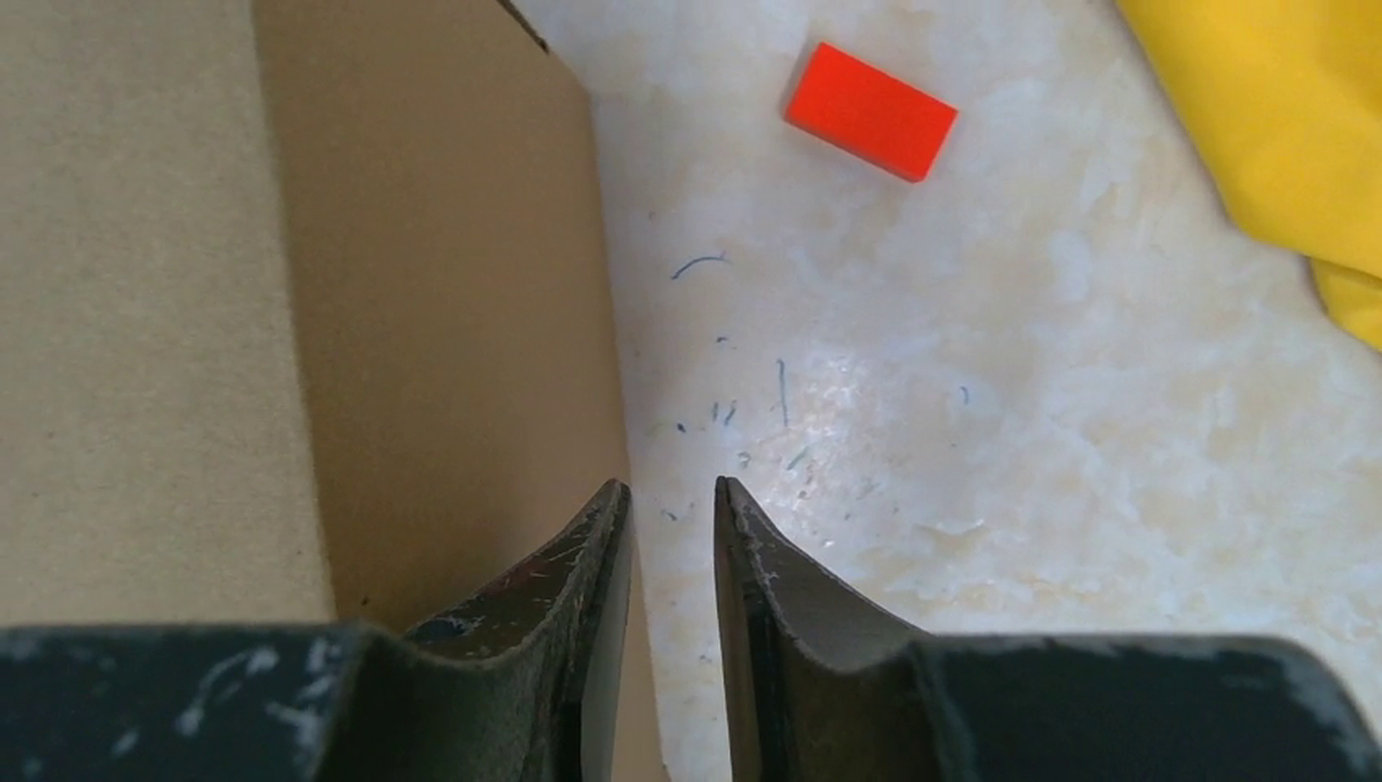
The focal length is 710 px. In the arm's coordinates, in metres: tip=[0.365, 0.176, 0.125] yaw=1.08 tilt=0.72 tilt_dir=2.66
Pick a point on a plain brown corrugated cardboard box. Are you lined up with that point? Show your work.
Plain brown corrugated cardboard box: pixel (261, 476)
Spot straight below the gripper: (677, 408)
Offset right in the picture ≈ -0.048 m
Offset up in the picture ≈ 0.020 m, ignoring height (the point only appears below the landing spot because of the viewpoint)
Picture right, in the arm's axes = (cos(yaw), sin(yaw)) = (cos(1.08), sin(1.08)) = (0.471, 0.882)
Picture up, in the arm's axes = (-sin(yaw), cos(yaw)) = (-0.882, 0.471)
Move = offset right × picture right + offset up × picture up = -0.048 × (0.471, 0.882) + 0.020 × (-0.882, 0.471) = (-0.040, -0.033) m
Target = tip + move = (0.365, 0.176) + (-0.040, -0.033) = (0.325, 0.143) m
Distance to move = √((-0.040)² + (-0.033)²) = 0.052 m
Lined up (within 0.02 m)? 0.052 ≥ 0.02, so no
